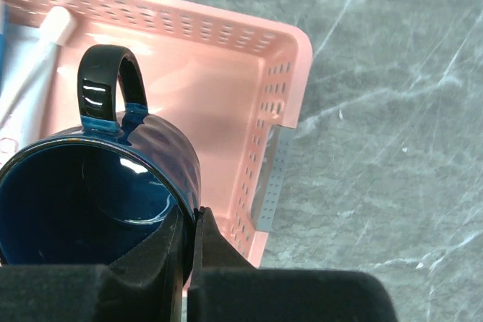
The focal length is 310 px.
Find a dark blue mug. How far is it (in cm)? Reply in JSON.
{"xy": [87, 191], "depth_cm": 18.0}
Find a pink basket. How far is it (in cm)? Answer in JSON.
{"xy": [225, 61], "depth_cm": 28.5}
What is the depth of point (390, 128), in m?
0.307
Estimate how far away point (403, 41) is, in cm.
28.9
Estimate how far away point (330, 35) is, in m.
0.286
